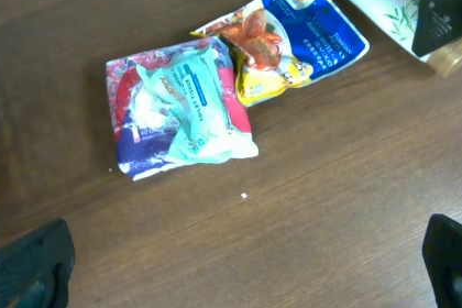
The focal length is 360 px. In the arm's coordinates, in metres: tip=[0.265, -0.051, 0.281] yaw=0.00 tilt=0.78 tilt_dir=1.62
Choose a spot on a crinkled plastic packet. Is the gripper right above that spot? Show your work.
Crinkled plastic packet: pixel (297, 41)
Where the gripper would land: (261, 233)
Error right in the picture ≈ 0.041 m
Error up in the picture ≈ 0.202 m
Picture right, in the arm's axes = (cos(yaw), sin(yaw)) = (cos(0.00), sin(0.00)) = (1.000, 0.000)
Picture up, in the arm's axes = (-sin(yaw), cos(yaw)) = (0.000, 1.000)
Move = error right * picture right + error up * picture up = 0.041 * (1.000, 0.000) + 0.202 * (0.000, 1.000) = (0.041, 0.202) m
New position = tip + move = (0.265, -0.051) + (0.041, 0.202) = (0.306, 0.151) m
Distance to move = sqrt(0.041^2 + 0.202^2) = 0.206 m
Lined up (within 0.02 m)? 0.206 >= 0.02, so no
